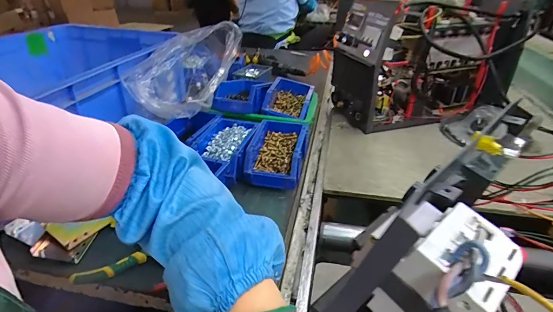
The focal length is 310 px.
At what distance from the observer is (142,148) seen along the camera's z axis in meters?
0.279

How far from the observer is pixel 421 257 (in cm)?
16.8

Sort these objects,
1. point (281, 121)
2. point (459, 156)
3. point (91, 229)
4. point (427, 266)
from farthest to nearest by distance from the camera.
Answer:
point (281, 121), point (91, 229), point (459, 156), point (427, 266)

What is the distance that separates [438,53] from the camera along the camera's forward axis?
80.4 cm

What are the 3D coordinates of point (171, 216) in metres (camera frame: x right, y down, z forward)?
(-0.092, 0.053, 0.277)

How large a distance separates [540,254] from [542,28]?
223.2 cm

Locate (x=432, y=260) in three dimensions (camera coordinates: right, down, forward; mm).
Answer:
(82, 55, 164)

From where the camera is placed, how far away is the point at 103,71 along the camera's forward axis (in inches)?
25.58

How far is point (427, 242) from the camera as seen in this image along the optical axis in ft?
0.563

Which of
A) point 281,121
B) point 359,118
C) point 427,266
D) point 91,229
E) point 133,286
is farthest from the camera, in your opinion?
point 359,118

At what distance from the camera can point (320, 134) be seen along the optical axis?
0.823 meters

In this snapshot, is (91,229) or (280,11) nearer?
(91,229)

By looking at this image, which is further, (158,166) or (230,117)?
(230,117)

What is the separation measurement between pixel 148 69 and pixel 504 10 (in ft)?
3.194

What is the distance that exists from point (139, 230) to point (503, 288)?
0.272 metres

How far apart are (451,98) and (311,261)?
732 mm

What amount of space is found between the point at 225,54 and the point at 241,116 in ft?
0.508

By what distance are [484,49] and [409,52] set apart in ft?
0.909

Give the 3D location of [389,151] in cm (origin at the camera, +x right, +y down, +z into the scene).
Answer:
(27.4, -1.1, 76.4)

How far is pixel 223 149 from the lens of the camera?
0.618m

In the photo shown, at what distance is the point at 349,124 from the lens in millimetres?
868

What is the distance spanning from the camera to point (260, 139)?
0.668 m
